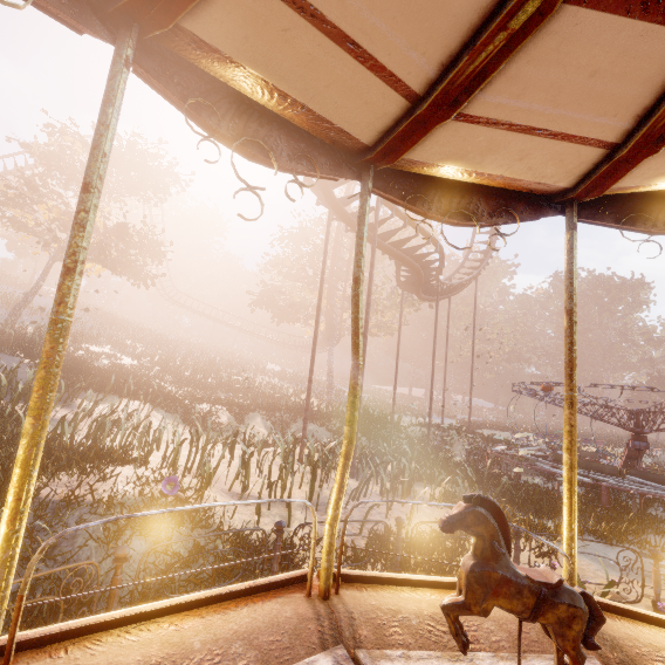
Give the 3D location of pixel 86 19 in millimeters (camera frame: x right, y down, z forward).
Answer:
(-1412, -1793, 2047)

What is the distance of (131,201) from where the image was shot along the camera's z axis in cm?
2711

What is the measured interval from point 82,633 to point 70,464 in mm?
6187

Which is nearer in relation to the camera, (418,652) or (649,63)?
(649,63)

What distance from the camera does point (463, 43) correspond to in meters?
2.02

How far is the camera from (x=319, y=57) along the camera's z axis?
2166 millimetres

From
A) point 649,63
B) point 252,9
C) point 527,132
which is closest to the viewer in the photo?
point 252,9

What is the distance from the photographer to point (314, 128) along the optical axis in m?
2.95

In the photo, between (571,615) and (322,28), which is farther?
(571,615)

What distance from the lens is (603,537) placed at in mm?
9806

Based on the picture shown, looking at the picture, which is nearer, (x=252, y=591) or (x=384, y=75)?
(x=384, y=75)

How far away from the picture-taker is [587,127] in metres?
2.49

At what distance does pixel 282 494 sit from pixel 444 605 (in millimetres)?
6825

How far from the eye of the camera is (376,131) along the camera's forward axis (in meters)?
2.77

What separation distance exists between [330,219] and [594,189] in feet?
38.4

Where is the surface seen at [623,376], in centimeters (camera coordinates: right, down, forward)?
(5401, 804, 7222)

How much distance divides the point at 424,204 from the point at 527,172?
2.78ft

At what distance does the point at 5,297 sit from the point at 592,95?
4265 cm

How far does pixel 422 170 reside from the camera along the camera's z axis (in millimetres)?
3390

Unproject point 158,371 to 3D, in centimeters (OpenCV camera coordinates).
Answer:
(-1216, 270, 2570)

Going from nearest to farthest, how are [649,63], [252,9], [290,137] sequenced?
[252,9]
[649,63]
[290,137]

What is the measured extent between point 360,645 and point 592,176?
3.75 metres

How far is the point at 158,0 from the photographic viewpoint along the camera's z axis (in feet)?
6.08
